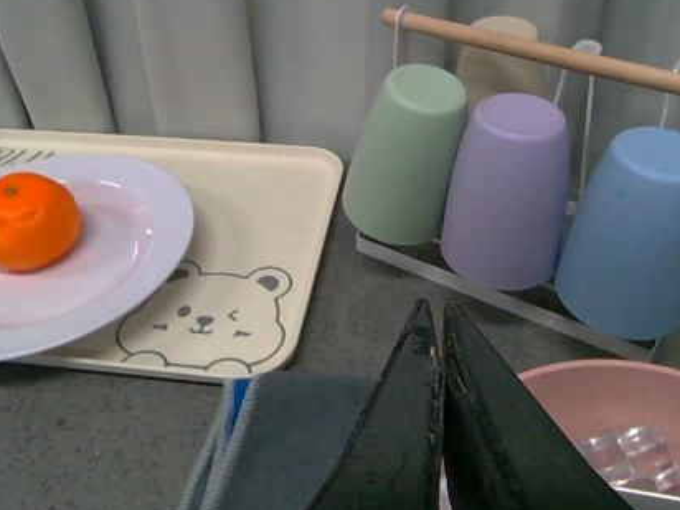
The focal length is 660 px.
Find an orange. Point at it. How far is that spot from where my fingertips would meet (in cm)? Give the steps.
Where the fingertips would meet: pixel (417, 317), depth ≈ 10.0 cm
Orange: pixel (25, 220), depth ≈ 46.7 cm
Forward = object depth - fingertip depth = 46.7 - 10.0 = 36.7 cm
Right of the fingertips ≈ -25.1 cm
Down from the fingertips ≈ 1.4 cm
Distance = sqrt(forward^2 + right^2 + down^2) = sqrt(36.7^2 + (-25.1)^2 + 1.4^2) = 44.5 cm
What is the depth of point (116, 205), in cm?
54.7
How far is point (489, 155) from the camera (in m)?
0.372
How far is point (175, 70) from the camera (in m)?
0.591
